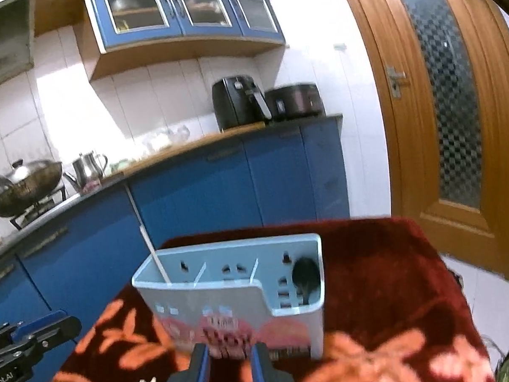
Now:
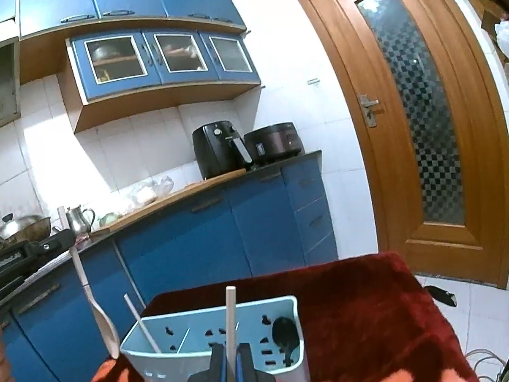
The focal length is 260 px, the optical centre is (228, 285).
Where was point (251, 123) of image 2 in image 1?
[272, 81]
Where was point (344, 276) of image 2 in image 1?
[362, 234]
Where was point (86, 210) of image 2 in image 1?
[99, 156]
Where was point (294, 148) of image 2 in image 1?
[315, 109]
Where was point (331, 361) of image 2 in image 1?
[345, 312]
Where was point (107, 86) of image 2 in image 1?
[126, 35]
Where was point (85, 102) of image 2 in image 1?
[103, 51]
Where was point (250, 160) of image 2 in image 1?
[269, 115]
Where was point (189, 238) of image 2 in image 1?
[204, 186]
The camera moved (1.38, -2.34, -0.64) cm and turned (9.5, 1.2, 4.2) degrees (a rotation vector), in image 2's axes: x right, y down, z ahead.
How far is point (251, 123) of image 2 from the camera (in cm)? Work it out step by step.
In image 1: (272, 81)
Lens distortion: too large to triangulate
Depth ≈ 149.5 cm
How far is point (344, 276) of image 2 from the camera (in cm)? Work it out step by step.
In image 1: (362, 234)
Lens distortion: too large to triangulate
Depth ≈ 42.9 cm
